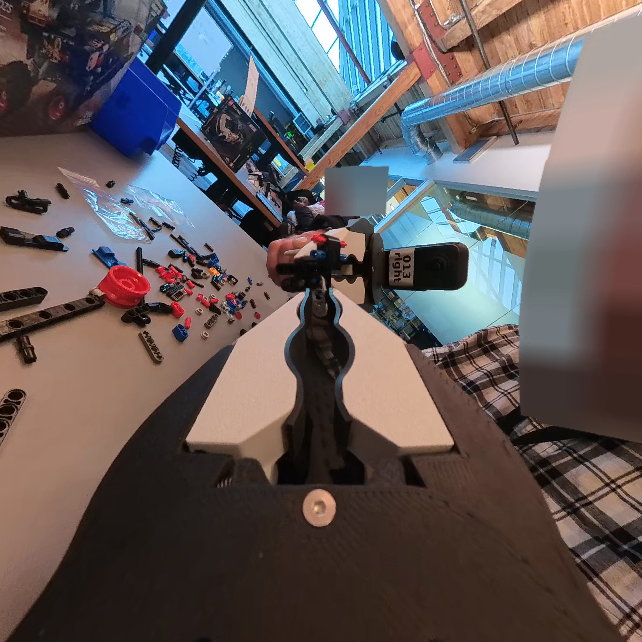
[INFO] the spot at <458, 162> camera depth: 149.9 inches.
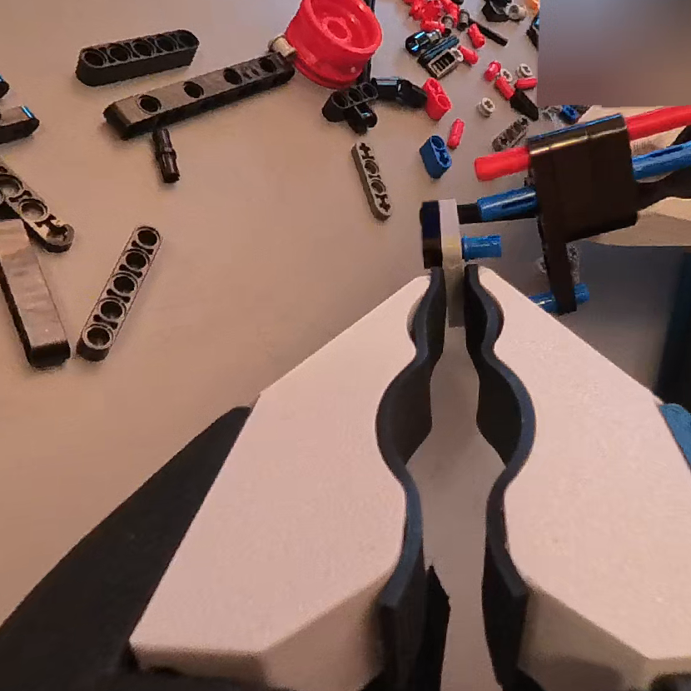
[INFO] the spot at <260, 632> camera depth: 2.7 inches.
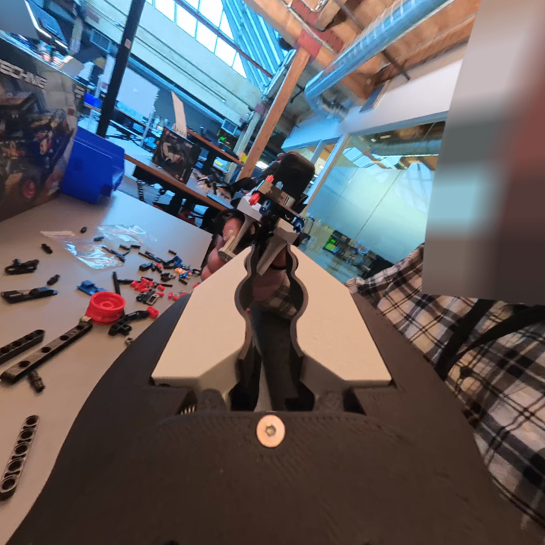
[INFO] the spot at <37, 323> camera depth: 7.9 inches.
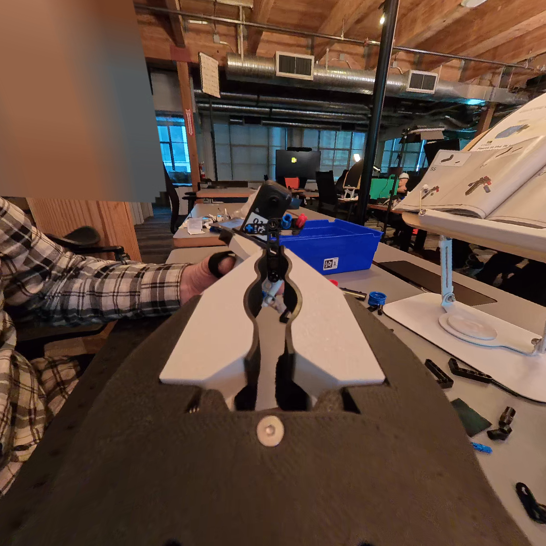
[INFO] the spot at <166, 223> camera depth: 193.3 inches.
